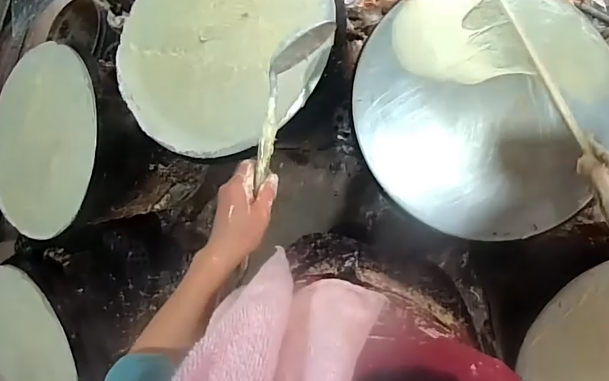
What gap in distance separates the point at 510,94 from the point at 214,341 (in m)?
0.484

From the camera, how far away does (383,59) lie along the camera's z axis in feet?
1.968

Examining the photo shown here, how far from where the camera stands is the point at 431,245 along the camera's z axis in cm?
127.8

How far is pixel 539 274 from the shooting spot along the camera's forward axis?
70.1 centimetres

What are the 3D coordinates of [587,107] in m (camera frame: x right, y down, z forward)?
(0.374, -0.119, 0.496)

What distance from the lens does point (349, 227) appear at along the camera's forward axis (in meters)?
1.382

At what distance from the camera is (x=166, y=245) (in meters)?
1.234

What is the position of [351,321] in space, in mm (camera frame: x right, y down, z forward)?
(33, 99, 323)

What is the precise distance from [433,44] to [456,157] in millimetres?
161

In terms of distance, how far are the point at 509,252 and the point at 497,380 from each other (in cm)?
51.2

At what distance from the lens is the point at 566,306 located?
527 mm

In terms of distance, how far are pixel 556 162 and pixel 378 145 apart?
24.9 centimetres

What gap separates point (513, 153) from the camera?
543 millimetres

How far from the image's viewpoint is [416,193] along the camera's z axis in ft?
1.930

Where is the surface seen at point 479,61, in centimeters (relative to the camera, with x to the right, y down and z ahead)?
(22.9, -17.8, 54.4)

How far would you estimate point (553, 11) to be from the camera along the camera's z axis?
519mm
